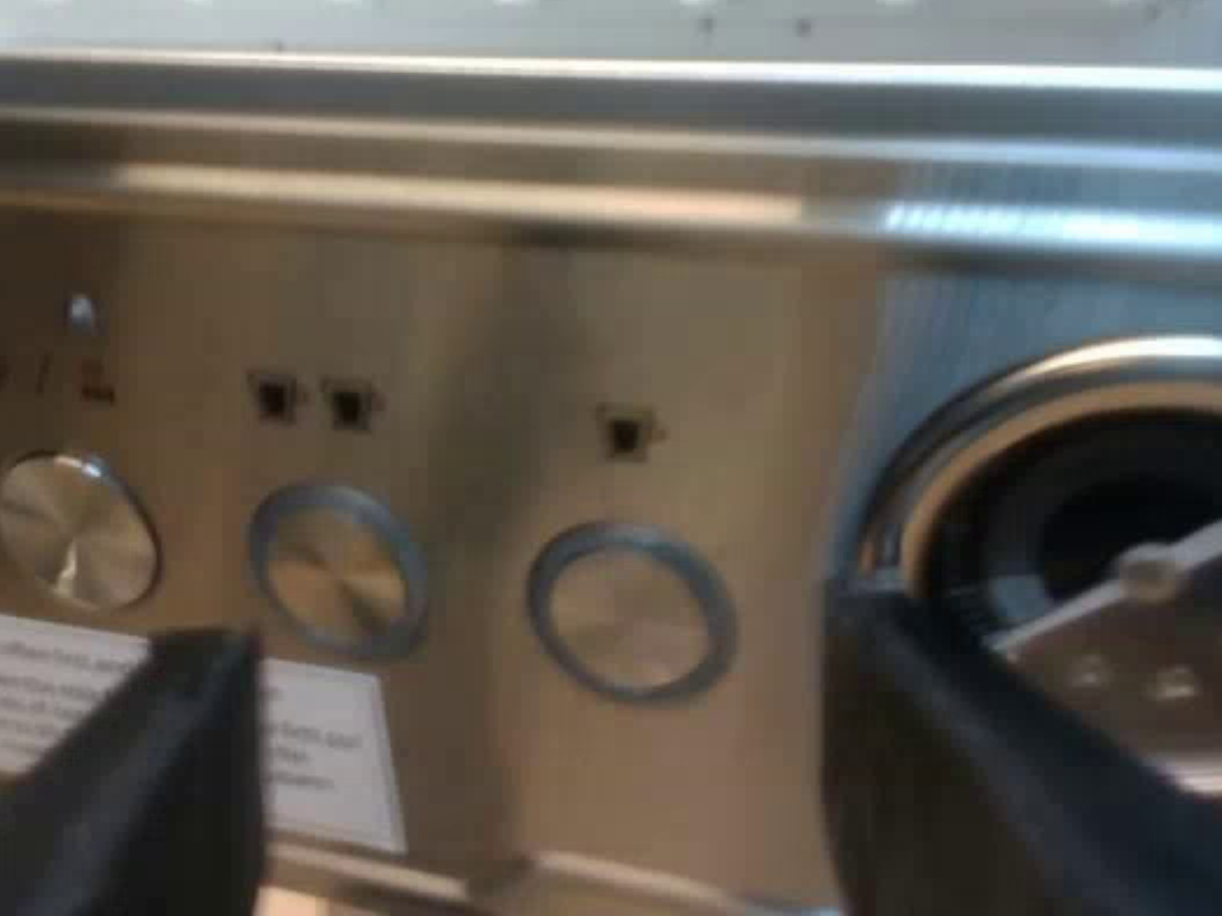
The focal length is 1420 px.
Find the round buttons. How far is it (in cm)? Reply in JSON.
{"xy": [339, 566], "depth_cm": 13.9}
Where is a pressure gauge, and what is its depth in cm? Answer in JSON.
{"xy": [1099, 543], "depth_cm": 11.6}
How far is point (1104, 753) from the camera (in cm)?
9.6
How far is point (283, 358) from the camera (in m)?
0.129
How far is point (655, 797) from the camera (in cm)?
14.0
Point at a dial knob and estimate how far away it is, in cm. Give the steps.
Location: (75, 526)
Opposite edges: (17, 463), (136, 602)
Span in pixels = √((136 − 17)² + (602 − 463)²) = 183 px
Physical span ≈ 1.9 cm
Distance from the camera = focal length × physical span ÷ span in pixels = 1420 × 1.9 ÷ 183 = 14.7 cm
